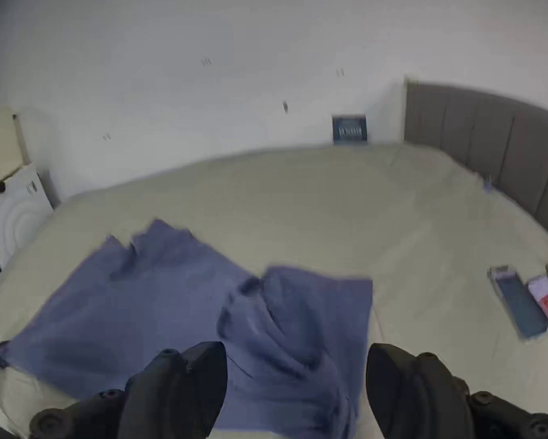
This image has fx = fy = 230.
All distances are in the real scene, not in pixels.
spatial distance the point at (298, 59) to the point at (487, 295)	1092 millimeters
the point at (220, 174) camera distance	791 millimeters
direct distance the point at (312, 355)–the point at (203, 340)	136 millimeters
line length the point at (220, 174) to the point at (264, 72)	544 millimeters
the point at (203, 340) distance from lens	251 millimeters
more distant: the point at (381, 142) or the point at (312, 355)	the point at (381, 142)
